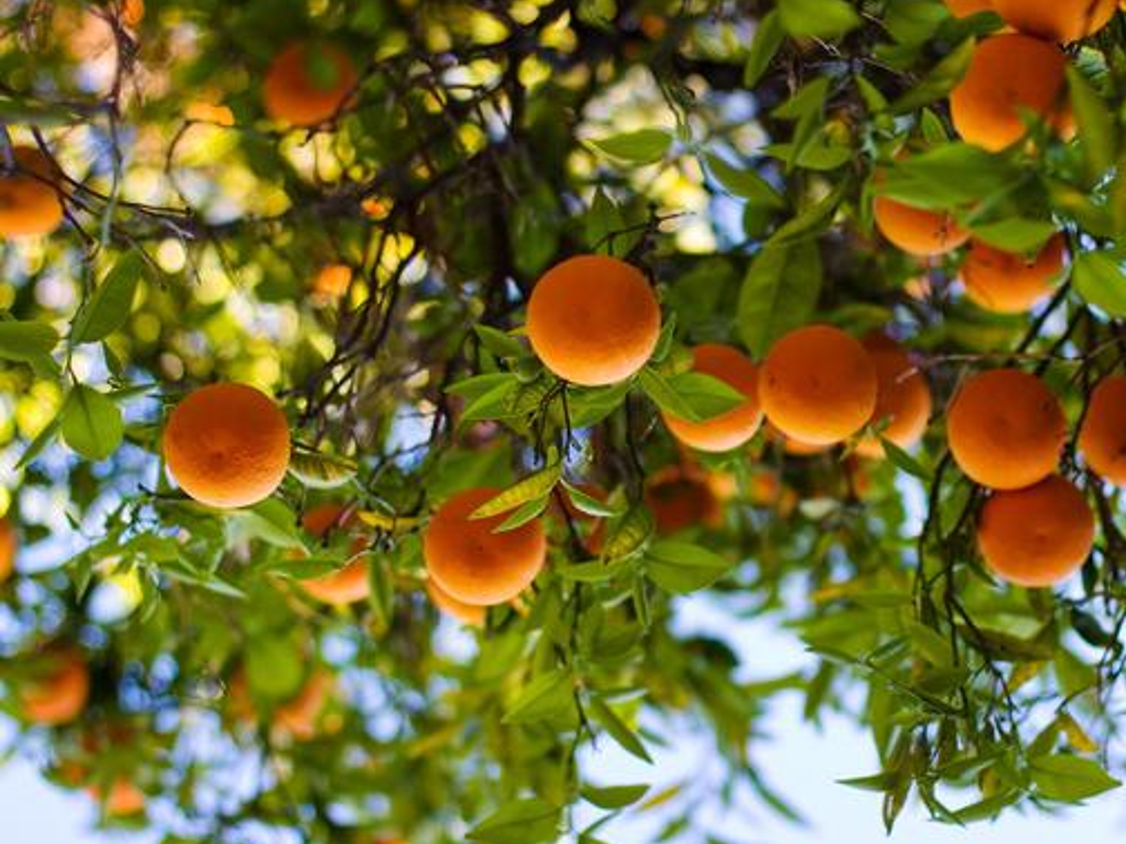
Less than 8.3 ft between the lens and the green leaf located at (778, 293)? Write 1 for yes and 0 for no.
1
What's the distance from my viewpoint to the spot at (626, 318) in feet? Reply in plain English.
I'd estimate 3.8 ft.
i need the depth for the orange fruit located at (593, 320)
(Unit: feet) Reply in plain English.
3.8 ft or so.
